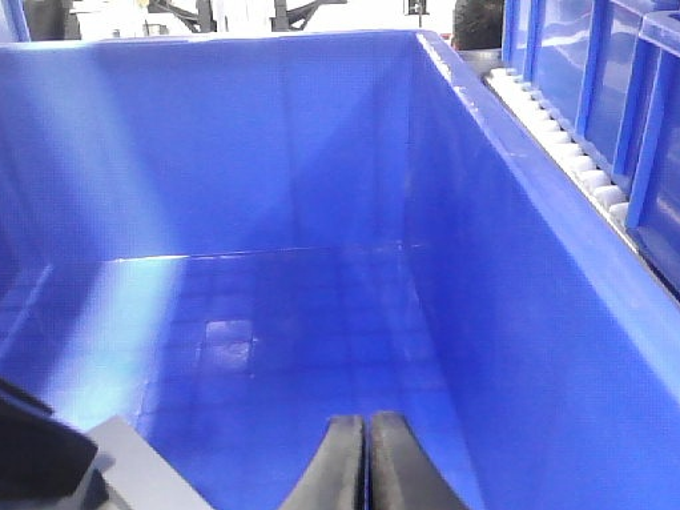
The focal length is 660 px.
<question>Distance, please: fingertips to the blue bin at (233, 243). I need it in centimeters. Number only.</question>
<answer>44.4</answer>
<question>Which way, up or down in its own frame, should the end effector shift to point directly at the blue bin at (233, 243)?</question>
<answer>down</answer>
